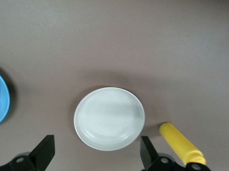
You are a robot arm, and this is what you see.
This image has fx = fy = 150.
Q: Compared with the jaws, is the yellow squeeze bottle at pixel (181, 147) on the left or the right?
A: right
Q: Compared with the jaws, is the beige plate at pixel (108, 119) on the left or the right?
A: right
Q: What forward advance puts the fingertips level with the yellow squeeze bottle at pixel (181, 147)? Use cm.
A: 18.1 centimeters
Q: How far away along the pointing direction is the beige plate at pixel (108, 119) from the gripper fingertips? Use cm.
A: 26.0 centimeters
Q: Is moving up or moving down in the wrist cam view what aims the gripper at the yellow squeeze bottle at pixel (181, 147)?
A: down
